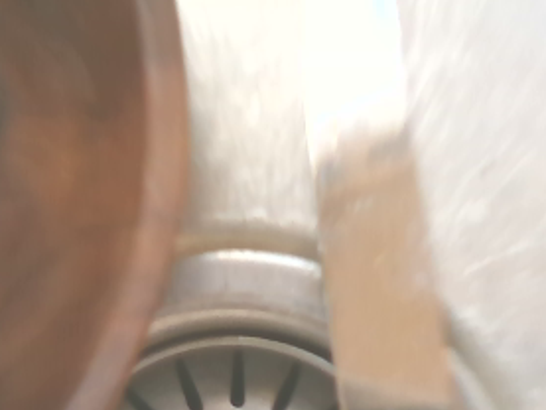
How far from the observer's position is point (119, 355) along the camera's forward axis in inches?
7.21

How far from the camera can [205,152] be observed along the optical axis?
0.746ft

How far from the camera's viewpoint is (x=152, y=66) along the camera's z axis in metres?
0.180

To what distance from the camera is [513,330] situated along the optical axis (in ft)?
0.751

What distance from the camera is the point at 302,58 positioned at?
230mm

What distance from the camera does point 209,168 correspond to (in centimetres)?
22.7

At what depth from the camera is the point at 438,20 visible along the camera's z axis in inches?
9.09

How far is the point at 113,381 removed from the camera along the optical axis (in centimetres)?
18.3
